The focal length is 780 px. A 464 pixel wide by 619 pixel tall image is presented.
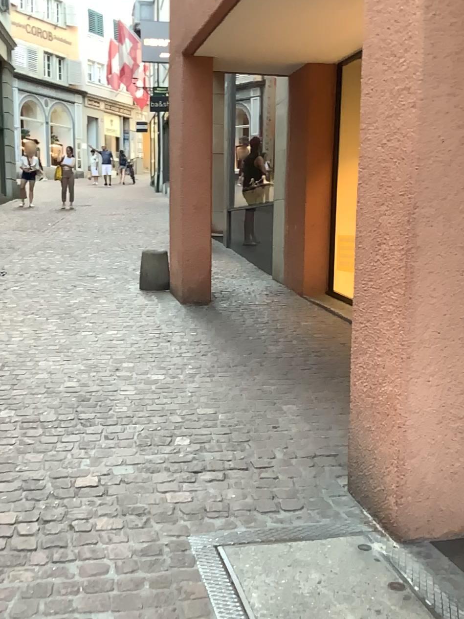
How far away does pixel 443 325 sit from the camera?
2.78 meters

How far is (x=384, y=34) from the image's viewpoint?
9.08ft

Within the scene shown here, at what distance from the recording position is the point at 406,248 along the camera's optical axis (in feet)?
9.18

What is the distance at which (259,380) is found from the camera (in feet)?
15.6

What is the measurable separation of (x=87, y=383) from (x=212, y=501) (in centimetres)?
175

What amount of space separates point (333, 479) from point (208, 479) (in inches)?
21.3

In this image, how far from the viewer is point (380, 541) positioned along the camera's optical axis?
283 cm

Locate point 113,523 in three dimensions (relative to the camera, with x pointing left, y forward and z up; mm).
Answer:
(449, 2919, -807)

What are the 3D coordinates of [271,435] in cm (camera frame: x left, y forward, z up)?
(-19, 386, -62)

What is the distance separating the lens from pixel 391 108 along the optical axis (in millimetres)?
2768

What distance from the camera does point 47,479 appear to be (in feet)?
10.9

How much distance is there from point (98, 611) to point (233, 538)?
653 millimetres

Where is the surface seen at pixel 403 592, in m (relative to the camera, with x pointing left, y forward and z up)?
(-0.55, 2.48, -0.91)

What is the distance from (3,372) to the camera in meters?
4.87

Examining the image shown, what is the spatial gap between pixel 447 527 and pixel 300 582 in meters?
0.66

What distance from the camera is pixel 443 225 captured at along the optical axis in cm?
274
